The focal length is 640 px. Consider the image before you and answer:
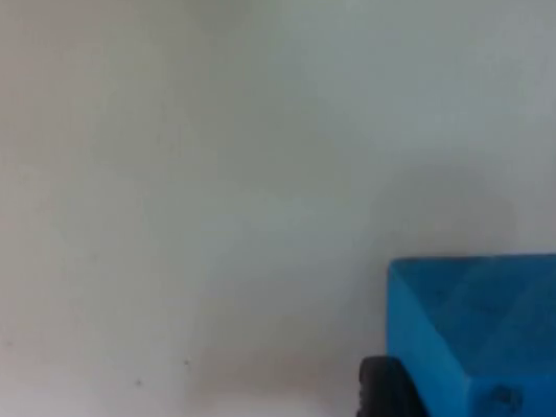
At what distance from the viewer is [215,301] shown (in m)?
0.118

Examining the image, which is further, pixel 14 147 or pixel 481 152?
pixel 481 152

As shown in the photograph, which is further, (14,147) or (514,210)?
(514,210)

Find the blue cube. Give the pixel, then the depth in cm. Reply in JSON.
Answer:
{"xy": [509, 340], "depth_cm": 9.1}

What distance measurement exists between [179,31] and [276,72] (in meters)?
0.017

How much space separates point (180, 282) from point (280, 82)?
0.040 metres

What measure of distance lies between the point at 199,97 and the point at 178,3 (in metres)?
0.015

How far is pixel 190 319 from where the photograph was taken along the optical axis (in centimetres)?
11.8

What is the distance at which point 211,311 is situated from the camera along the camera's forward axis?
0.389ft

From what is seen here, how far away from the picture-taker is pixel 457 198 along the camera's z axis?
0.418ft

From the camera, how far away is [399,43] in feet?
0.378

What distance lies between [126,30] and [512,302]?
0.243 ft

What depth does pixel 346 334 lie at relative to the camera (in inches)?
5.06

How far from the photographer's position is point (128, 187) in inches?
4.26

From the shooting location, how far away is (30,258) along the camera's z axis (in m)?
0.107

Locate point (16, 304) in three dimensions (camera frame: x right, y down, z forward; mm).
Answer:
(-44, 16, 108)

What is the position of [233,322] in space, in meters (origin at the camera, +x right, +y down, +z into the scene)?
(-0.008, 0.022, 0.121)

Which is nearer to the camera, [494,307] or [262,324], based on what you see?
[494,307]
